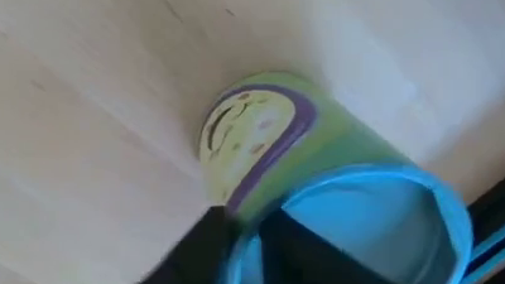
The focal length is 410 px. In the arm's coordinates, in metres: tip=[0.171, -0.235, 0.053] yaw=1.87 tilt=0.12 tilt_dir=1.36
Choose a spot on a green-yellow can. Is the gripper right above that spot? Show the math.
Green-yellow can: pixel (327, 178)
Spot straight below the gripper: (227, 195)
Offset right in the image ≈ 0.020 m
Offset up in the image ≈ 0.017 m
Image right, in the arm's axes = (cos(yaw), sin(yaw)) = (cos(1.87), sin(1.87)) = (-0.295, 0.956)
Image up, in the arm's axes = (-sin(yaw), cos(yaw)) = (-0.956, -0.295)
Move = offset right × image right + offset up × image up = 0.020 × (-0.295, 0.956) + 0.017 × (-0.956, -0.295) = (-0.022, 0.014) m
New position = tip + move = (0.171, -0.235) + (-0.022, 0.014) = (0.149, -0.221) m
Length of the move = √((-0.022)² + 0.014²) = 0.026 m
Lined up (within 0.02 m)? 0.026 ≥ 0.02, so no
